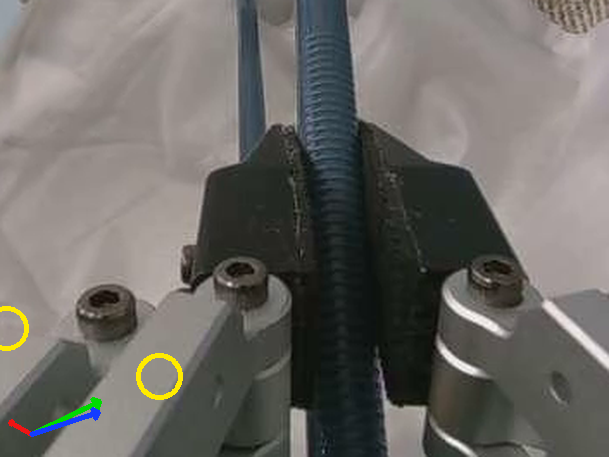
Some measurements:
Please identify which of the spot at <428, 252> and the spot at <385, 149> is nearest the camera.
The spot at <428, 252>.

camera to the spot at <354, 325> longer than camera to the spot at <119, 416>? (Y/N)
Y.

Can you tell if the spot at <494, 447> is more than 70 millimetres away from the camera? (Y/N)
Y.

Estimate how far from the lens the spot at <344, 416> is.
109 millimetres.

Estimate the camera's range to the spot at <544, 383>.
80 millimetres.

